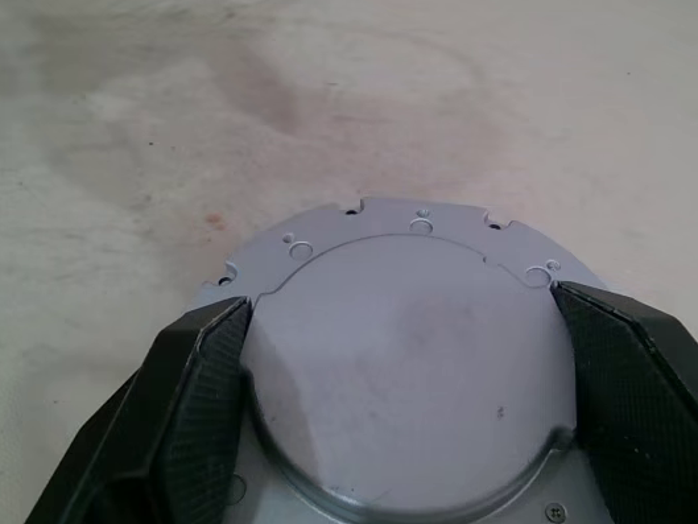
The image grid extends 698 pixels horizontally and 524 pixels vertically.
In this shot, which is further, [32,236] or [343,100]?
[343,100]

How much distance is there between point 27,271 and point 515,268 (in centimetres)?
13.6

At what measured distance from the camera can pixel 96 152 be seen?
0.19 metres

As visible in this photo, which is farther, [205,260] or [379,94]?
[379,94]

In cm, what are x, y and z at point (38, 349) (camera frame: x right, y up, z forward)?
(-8.0, -2.3, 13.3)

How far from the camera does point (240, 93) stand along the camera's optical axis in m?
0.22

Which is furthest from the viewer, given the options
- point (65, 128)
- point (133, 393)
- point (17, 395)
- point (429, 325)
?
point (65, 128)

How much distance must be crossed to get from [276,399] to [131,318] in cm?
7.3

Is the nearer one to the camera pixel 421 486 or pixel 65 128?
pixel 421 486

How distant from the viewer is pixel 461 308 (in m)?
0.10

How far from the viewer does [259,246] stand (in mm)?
114

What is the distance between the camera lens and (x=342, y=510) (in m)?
0.08

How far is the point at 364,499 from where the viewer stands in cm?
7.5

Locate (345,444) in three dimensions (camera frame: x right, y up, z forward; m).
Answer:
(-0.001, -0.029, 0.082)

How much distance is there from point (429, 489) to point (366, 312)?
0.03 meters

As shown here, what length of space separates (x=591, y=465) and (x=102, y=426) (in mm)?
73

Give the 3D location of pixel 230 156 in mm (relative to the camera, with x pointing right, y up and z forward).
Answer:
(-44, 39, 193)

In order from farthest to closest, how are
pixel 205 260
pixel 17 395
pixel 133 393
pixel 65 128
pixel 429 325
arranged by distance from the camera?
pixel 65 128
pixel 205 260
pixel 17 395
pixel 429 325
pixel 133 393

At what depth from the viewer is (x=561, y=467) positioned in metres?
0.08

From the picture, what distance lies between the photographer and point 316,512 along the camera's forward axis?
0.258 feet

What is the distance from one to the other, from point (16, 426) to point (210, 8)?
23.7 centimetres

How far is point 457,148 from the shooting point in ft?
0.68
